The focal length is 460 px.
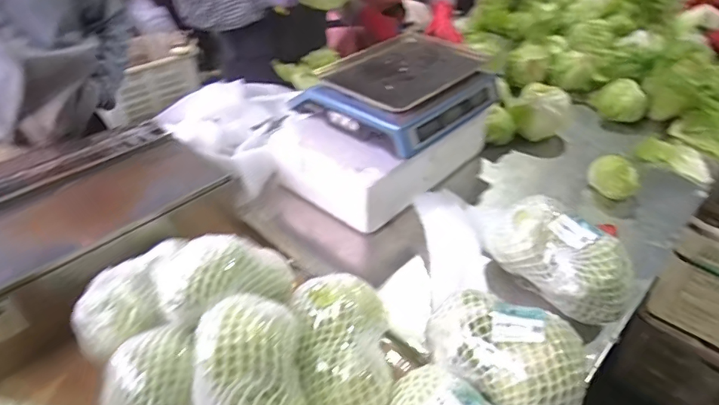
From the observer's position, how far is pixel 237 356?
1.684 feet

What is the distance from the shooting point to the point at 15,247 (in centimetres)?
64.0

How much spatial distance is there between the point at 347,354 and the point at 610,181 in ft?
2.241

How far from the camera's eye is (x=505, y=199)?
39.02 inches

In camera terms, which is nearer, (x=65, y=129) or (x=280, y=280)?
(x=280, y=280)

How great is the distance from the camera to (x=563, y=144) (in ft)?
3.794

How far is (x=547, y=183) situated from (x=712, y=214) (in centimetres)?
96.4

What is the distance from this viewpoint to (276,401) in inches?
20.47

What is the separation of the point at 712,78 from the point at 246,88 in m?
1.191

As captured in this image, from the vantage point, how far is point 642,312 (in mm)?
1275

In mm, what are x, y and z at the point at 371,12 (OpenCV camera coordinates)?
(41, -641, 1566)

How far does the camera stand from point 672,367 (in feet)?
4.238

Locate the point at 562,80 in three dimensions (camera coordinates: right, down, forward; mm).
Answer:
(579, -349, 1326)

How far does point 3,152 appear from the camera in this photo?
0.991 meters

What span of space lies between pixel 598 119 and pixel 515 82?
0.828 ft

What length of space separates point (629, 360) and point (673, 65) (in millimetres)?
834

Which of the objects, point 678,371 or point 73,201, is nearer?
point 73,201

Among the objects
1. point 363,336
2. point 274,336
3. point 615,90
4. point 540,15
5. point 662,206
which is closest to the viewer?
point 274,336

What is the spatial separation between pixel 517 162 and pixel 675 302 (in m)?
0.596

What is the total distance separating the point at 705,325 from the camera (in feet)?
3.962

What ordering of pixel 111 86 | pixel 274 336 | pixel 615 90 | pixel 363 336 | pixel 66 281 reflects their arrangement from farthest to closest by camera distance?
pixel 615 90 > pixel 111 86 > pixel 66 281 > pixel 363 336 > pixel 274 336

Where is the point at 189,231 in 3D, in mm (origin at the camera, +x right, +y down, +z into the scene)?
(-332, 57, 908)

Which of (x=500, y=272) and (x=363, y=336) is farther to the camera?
(x=500, y=272)
